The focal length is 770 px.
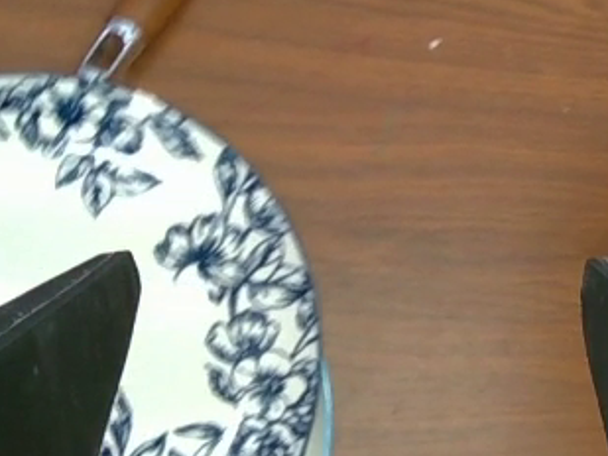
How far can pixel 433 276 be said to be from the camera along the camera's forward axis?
0.390 m

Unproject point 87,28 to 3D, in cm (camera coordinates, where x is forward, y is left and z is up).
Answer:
(39.3, 10.8, 10.1)

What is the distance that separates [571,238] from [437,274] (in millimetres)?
84

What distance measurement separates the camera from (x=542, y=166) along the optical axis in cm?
42.3

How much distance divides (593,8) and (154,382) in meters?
0.352

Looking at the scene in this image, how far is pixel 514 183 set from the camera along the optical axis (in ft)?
1.363

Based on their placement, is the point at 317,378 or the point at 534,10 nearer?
the point at 317,378

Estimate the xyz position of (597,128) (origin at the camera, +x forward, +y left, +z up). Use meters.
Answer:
(0.439, -0.175, 0.059)

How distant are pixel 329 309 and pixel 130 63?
0.154m

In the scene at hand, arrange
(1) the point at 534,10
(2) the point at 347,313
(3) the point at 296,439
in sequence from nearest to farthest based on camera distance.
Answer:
(3) the point at 296,439 → (2) the point at 347,313 → (1) the point at 534,10

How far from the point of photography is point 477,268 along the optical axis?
0.396 meters

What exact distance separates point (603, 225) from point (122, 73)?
269 millimetres

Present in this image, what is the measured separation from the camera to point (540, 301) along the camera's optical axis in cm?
39.7

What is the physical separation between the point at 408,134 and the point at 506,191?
63mm

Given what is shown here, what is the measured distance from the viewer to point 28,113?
316 millimetres

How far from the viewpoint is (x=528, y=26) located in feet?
1.481

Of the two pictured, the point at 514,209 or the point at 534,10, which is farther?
the point at 534,10

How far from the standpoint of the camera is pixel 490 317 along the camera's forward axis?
1.276 ft

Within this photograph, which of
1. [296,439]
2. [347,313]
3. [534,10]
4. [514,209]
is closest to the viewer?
[296,439]

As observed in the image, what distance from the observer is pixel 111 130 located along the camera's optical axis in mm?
324

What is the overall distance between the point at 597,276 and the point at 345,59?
0.303 metres

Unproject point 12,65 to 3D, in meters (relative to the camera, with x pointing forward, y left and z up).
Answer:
(0.380, 0.139, 0.079)
